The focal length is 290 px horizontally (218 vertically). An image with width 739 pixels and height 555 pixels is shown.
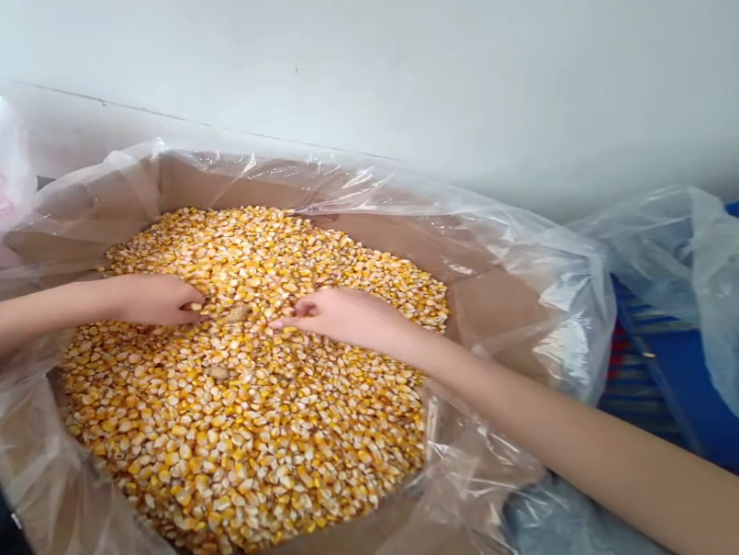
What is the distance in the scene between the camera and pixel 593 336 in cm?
30.4

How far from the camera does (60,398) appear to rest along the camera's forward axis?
0.162 m

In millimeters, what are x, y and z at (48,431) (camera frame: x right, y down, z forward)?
(-179, 127, 111)

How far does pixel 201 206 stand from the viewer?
1.055ft

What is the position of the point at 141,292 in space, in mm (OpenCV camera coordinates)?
(-169, 16, 183)

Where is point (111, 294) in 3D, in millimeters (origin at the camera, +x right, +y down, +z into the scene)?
(-178, 17, 160)

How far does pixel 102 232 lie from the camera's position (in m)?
0.223

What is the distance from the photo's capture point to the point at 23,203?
140 mm

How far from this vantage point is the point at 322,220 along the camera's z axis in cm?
41.3

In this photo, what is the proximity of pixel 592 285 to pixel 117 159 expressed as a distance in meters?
0.408

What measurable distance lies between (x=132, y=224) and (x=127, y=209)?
32 millimetres

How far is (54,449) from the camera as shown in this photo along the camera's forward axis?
0.108 metres

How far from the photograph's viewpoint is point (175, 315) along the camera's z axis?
0.212m

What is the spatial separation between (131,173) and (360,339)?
0.935 ft

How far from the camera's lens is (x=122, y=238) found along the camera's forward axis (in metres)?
0.264
